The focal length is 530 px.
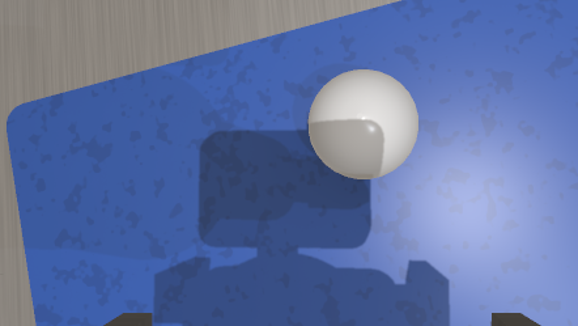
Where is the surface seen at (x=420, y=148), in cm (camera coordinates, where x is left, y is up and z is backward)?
(-5.6, 0.6, -22.2)

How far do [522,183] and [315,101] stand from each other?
0.09m

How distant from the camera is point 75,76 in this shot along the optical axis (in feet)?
0.83

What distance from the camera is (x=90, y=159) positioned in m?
0.25

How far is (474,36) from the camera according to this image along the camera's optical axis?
0.22 meters

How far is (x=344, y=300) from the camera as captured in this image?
0.22 m

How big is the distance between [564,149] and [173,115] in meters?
0.17

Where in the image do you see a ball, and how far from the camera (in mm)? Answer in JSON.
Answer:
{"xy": [362, 123], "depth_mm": 185}

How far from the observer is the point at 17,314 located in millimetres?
252

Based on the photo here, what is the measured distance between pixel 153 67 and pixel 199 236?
80 mm

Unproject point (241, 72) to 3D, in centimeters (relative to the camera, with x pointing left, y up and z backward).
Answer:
(2.1, 4.1, -23.9)

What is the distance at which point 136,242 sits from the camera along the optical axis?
0.24 metres

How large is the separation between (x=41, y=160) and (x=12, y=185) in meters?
0.02

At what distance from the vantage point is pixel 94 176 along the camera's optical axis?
9.81 inches

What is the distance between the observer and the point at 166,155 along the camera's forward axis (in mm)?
243
